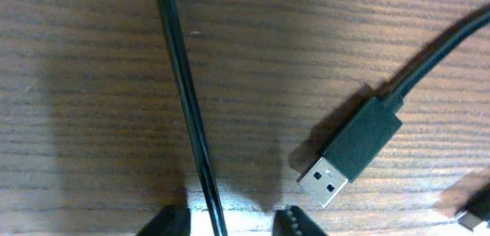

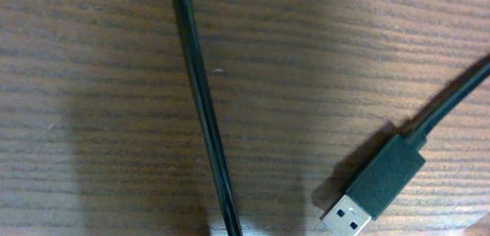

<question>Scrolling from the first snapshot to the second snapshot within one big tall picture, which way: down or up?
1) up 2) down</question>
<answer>1) up</answer>
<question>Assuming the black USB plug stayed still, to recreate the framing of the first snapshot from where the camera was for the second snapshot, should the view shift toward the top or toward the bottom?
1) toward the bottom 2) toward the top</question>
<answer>1) toward the bottom</answer>
